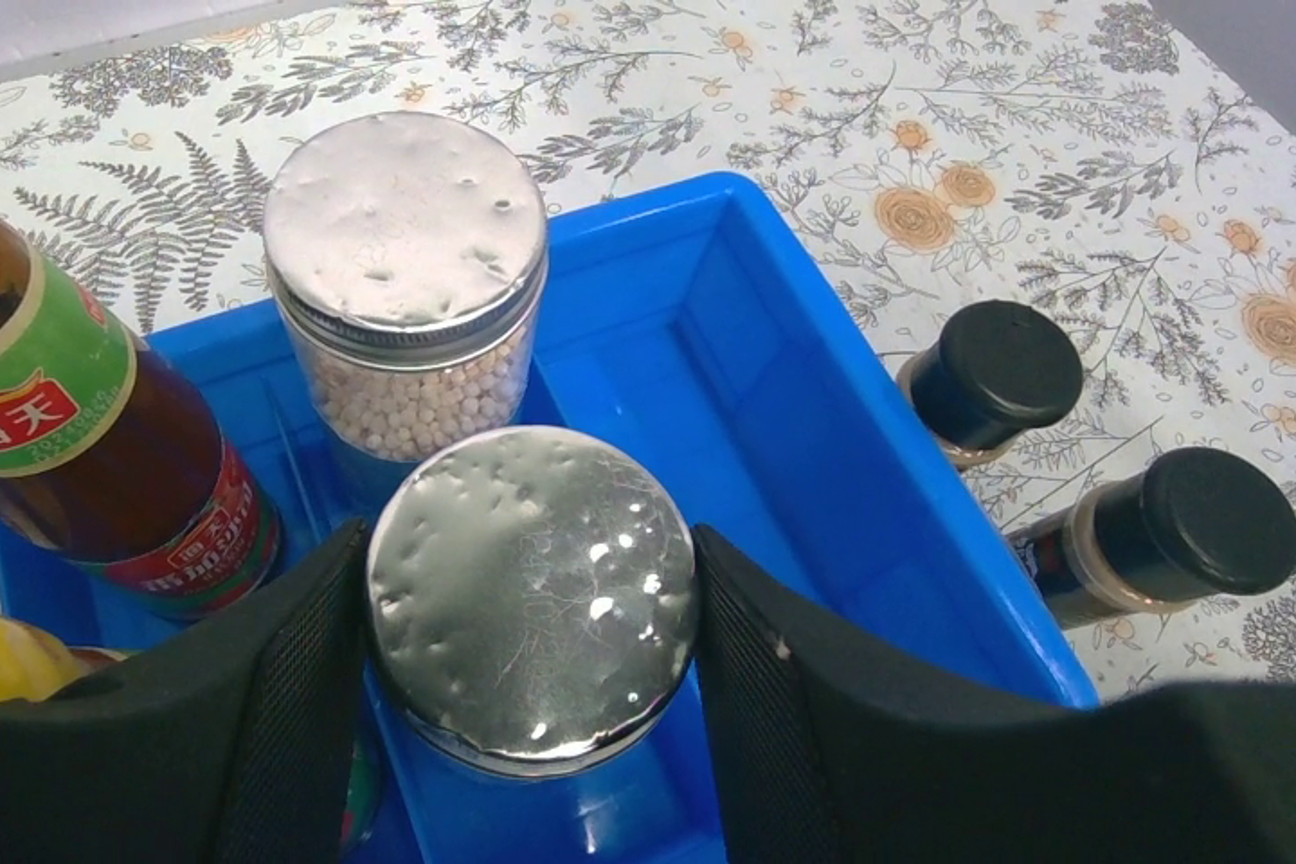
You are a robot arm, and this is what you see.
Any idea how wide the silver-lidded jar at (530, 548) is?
5.3 cm.

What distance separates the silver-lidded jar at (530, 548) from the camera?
12.8 cm.

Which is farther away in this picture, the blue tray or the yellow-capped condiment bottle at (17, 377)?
The blue tray.

